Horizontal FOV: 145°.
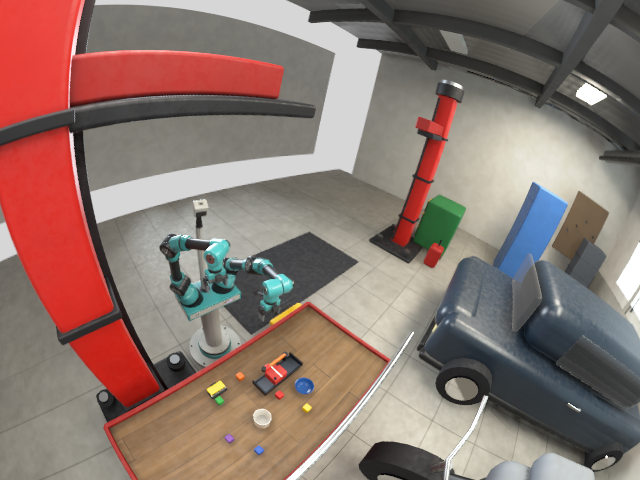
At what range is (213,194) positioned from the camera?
5173 mm

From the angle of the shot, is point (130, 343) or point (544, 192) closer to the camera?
point (130, 343)

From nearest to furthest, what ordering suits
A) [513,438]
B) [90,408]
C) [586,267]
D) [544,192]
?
[90,408] < [513,438] < [544,192] < [586,267]

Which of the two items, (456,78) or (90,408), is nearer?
(90,408)

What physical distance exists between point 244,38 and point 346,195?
544.2 centimetres

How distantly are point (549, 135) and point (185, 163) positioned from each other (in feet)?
32.066

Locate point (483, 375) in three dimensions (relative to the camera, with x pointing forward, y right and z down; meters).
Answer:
(1.781, 1.530, 1.268)

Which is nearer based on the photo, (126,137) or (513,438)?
(513,438)

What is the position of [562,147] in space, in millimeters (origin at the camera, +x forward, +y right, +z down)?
(3972, 6139, -2342)

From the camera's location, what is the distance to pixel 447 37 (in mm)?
3089

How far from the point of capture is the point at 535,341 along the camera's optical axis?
170.4cm

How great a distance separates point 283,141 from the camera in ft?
28.292

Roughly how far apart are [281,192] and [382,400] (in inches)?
195.25

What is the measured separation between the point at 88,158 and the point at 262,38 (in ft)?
18.795

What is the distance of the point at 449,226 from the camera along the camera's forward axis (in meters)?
4.301

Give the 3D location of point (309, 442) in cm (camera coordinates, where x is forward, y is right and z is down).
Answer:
(100.9, -5.4, 104.2)

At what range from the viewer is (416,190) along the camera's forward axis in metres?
4.182

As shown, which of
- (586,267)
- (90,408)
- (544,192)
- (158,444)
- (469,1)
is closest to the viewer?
(158,444)

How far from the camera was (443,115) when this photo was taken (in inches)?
135.38

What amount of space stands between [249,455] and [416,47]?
6519mm

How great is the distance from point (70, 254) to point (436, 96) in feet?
25.532

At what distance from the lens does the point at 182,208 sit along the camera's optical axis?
14.474 feet

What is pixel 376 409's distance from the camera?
2005 millimetres
